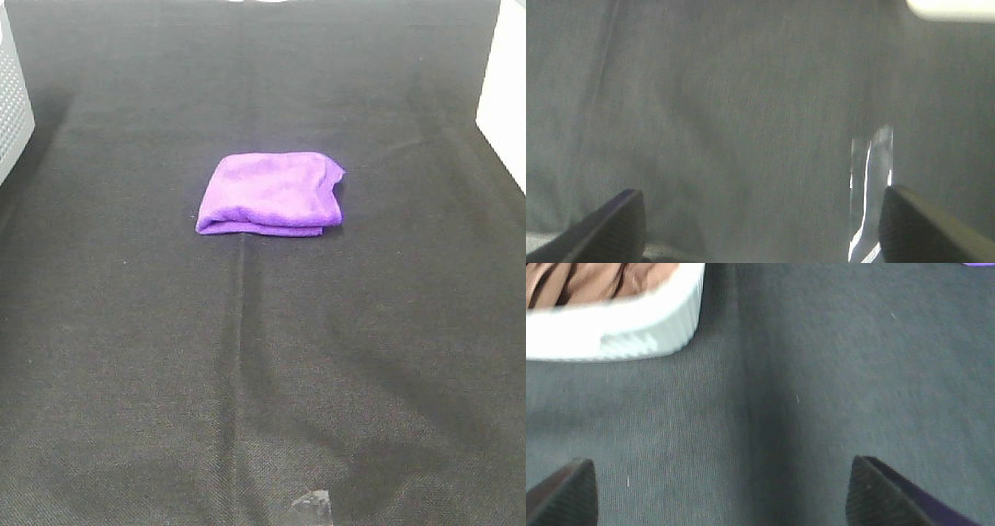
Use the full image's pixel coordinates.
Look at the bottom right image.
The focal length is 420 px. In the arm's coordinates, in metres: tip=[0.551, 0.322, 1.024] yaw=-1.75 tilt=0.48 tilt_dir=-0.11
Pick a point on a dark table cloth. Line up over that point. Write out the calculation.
Dark table cloth: at (792, 363)
Going straight down, the gripper lands at: (726, 445)
Offset right in the image: about 0.065 m
Offset up in the image: about 0.082 m
Image right, in the arm's axes = (cos(yaw), sin(yaw)) = (cos(-1.75), sin(-1.75)) = (-0.178, -0.984)
Image up, in the arm's axes = (-sin(yaw), cos(yaw)) = (0.984, -0.178)
Move = offset right * image right + offset up * image up = 0.065 * (-0.178, -0.984) + 0.082 * (0.984, -0.178) = (0.069, -0.079) m
New position = tip + move = (0.551, 0.322) + (0.069, -0.079) = (0.620, 0.243) m
Distance to move = sqrt(0.069^2 + (-0.079)^2) = 0.105 m
Lined up before moving (within 0.02 m)? 0.105 >= 0.02, so no
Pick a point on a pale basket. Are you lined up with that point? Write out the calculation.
Pale basket: at (649, 320)
Going straight down, the gripper lands at: (726, 445)
Offset right in the image: about -0.047 m
Offset up in the image: about 0.082 m
Image right, in the arm's axes = (cos(yaw), sin(yaw)) = (cos(-1.75), sin(-1.75)) = (-0.178, -0.984)
Image up, in the arm's axes = (-sin(yaw), cos(yaw)) = (0.984, -0.178)
Move = offset right * image right + offset up * image up = -0.047 * (-0.178, -0.984) + 0.082 * (0.984, -0.178) = (0.089, 0.032) m
New position = tip + move = (0.551, 0.322) + (0.089, 0.032) = (0.640, 0.354) m
Distance to move = sqrt(0.089^2 + 0.032^2) = 0.095 m
Lined up (within 0.02 m)? 0.095 >= 0.02, so no
